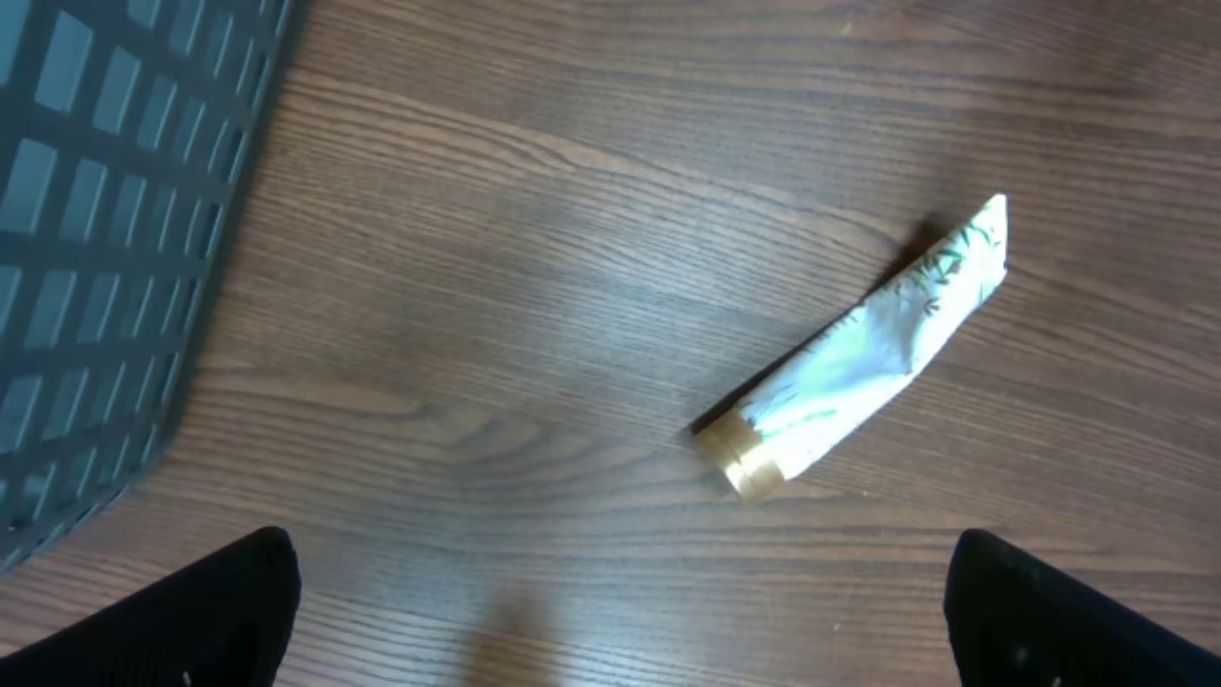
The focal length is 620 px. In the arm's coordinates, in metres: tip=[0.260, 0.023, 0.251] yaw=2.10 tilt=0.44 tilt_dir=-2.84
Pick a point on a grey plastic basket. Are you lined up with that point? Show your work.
Grey plastic basket: at (142, 79)
Going straight down, the gripper lands at: (562, 393)
Offset right in the picture ≈ -0.143 m
Offset up in the picture ≈ 0.117 m
Picture right, in the arm's axes = (cos(yaw), sin(yaw)) = (cos(2.10), sin(2.10)) = (-0.505, 0.863)
Picture up, in the arm's axes = (-sin(yaw), cos(yaw)) = (-0.863, -0.505)
Move = offset right * picture right + offset up * picture up = -0.143 * (-0.505, 0.863) + 0.117 * (-0.863, -0.505) = (-0.029, -0.182) m
New position = tip + move = (0.260, 0.023) + (-0.029, -0.182) = (0.231, -0.159) m
Distance to move = sqrt((-0.029)^2 + (-0.182)^2) = 0.184 m
Lined up (within 0.02 m)? 0.184 >= 0.02, so no
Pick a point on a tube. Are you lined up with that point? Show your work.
Tube: at (870, 352)
Going straight down, the gripper lands at: (562, 393)
Offset right in the picture ≈ 0.169 m
Offset up in the picture ≈ 0.026 m
Picture right, in the arm's axes = (cos(yaw), sin(yaw)) = (cos(2.10), sin(2.10)) = (-0.505, 0.863)
Picture up, in the arm's axes = (-sin(yaw), cos(yaw)) = (-0.863, -0.505)
Move = offset right * picture right + offset up * picture up = 0.169 * (-0.505, 0.863) + 0.026 * (-0.863, -0.505) = (-0.108, 0.133) m
New position = tip + move = (0.260, 0.023) + (-0.108, 0.133) = (0.152, 0.156) m
Distance to move = sqrt((-0.108)^2 + 0.133^2) = 0.171 m
Lined up (within 0.02 m)? 0.171 >= 0.02, so no
